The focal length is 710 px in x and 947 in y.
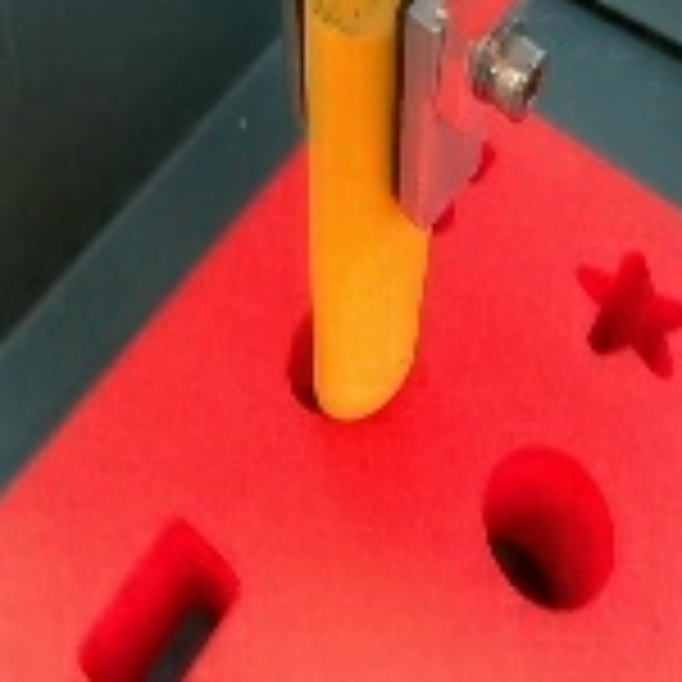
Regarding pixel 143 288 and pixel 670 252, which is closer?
pixel 670 252

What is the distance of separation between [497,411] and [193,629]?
9.9cm

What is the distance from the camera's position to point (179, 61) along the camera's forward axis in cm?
29.8

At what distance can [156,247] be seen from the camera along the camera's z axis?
285 millimetres

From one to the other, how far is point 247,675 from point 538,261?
0.429 ft

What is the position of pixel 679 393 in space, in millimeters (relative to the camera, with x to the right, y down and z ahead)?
(101, 11, 211)

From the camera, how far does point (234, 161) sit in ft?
1.011

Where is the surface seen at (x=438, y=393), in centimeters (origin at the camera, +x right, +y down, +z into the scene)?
(2.8, 1.1, 20.6)

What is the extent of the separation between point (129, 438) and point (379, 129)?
0.340 ft

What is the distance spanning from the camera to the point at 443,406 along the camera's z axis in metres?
0.205

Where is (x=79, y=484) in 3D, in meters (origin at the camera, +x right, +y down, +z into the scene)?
(-0.068, 0.028, 0.187)

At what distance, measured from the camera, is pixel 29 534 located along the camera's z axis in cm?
18.1

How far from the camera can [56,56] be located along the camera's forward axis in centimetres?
25.0

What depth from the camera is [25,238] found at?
0.848 ft

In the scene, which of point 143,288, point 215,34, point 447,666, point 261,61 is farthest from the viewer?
point 261,61

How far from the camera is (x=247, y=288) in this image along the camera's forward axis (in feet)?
0.715

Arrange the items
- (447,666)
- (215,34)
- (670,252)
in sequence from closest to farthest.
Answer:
(447,666)
(670,252)
(215,34)

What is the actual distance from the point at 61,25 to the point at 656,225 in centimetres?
21.6

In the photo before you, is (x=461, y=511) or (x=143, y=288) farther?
(x=143, y=288)

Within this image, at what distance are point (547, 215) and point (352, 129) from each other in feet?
0.426

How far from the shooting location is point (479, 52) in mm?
112

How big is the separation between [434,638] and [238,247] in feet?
0.348

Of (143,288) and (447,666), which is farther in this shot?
(143,288)
